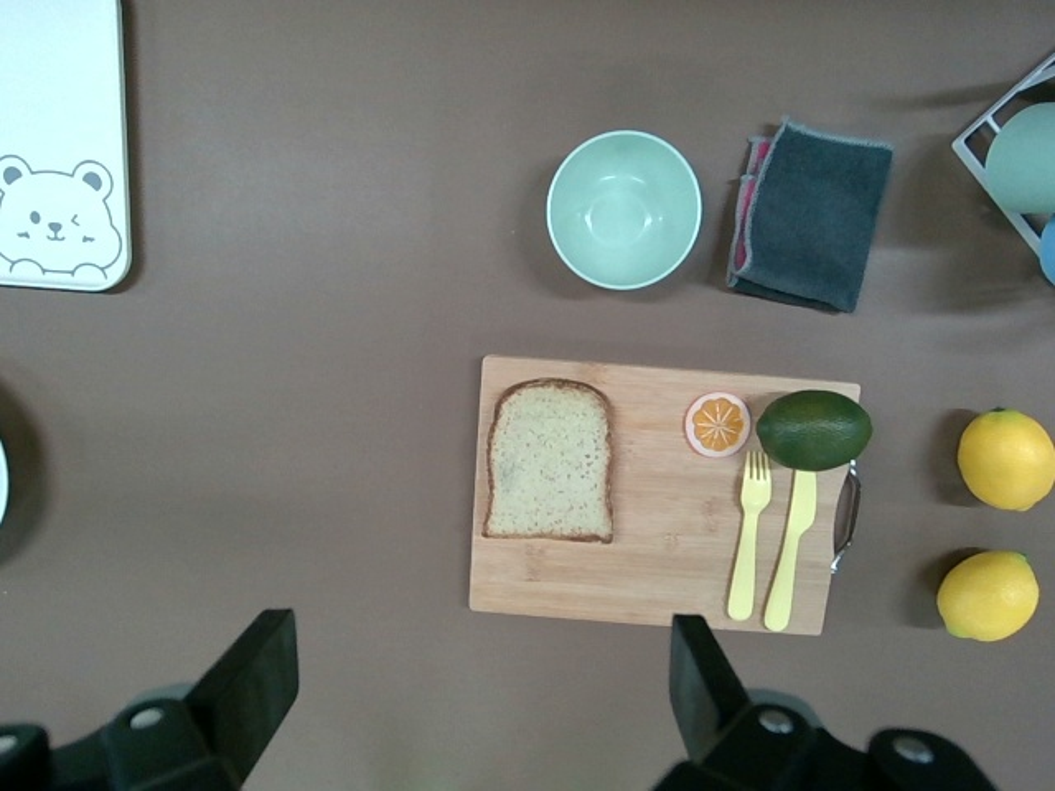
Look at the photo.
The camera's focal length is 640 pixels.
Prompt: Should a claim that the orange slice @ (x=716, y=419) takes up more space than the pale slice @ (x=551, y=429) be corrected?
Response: yes

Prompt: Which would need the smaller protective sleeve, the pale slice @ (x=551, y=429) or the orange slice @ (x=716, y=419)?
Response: the orange slice

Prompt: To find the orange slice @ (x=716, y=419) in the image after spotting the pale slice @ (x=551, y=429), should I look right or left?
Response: right

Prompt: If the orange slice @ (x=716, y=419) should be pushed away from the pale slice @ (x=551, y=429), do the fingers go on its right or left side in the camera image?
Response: left

